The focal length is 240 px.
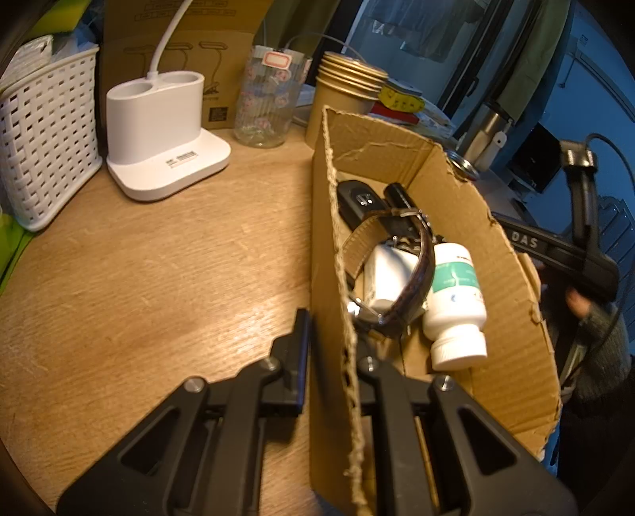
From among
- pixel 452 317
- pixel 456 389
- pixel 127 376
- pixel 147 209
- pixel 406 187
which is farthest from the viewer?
pixel 406 187

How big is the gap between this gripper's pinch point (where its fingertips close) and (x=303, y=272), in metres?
0.035

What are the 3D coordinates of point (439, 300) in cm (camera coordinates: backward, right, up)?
(-12.7, 7.2, -2.6)

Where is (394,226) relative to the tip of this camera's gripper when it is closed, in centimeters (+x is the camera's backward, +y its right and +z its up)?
(-1.3, 4.8, 5.3)

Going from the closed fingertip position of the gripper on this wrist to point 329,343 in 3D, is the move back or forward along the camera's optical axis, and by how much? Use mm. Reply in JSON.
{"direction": "back", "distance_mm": 49}

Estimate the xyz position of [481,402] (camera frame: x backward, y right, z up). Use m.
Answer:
(-0.113, 0.111, -0.099)

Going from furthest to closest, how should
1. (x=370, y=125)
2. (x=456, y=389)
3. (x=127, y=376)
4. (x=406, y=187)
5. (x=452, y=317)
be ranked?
(x=406, y=187) > (x=370, y=125) > (x=452, y=317) > (x=127, y=376) > (x=456, y=389)

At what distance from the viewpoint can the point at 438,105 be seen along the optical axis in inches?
36.85

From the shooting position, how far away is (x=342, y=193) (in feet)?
0.605

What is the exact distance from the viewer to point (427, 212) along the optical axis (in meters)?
0.216

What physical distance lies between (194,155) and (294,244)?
0.117 meters

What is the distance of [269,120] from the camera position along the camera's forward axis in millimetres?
206

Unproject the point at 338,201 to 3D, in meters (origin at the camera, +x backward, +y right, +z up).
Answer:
(-0.188, 0.018, 0.043)

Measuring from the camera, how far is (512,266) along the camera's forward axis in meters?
0.123

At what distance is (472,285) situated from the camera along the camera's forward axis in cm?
12.5

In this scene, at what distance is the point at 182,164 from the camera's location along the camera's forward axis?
16.4 cm

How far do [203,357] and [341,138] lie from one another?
210mm

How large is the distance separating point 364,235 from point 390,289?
0.035 m

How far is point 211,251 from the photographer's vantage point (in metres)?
0.142

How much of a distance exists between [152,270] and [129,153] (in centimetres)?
10.7

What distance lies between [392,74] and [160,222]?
263.5 cm

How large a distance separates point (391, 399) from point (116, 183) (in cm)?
23.1

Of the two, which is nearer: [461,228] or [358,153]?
[461,228]

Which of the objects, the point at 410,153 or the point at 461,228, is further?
the point at 410,153

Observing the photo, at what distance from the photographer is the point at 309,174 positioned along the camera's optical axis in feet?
0.736

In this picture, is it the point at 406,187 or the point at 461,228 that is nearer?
the point at 461,228

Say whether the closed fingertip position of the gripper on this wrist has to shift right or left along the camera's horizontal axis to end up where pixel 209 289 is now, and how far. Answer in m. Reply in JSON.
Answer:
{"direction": "left", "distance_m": 0.059}
